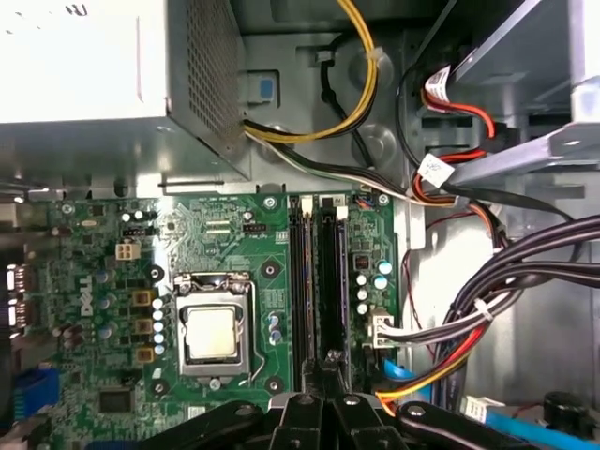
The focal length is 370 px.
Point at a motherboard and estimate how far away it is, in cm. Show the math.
Position in the image: (180, 307)
Opposite edges: (20, 329), (398, 300)
Apparent span = √((398 − 20)² + (329 − 300)²) = 379 px
Real span ≈ 24.3 cm
Distance from the camera = focal length × real span ÷ apparent span = 370 × 24.3 ÷ 379 = 23.7 cm
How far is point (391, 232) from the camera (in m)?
0.240
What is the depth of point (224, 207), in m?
0.242
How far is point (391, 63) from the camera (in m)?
0.249
